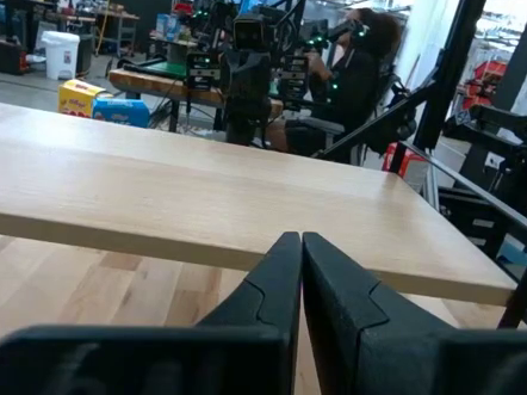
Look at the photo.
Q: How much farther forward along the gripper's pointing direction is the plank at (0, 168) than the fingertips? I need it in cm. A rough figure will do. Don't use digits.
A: eleven centimetres
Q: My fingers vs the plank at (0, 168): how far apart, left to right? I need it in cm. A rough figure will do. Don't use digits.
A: sixteen centimetres to the left
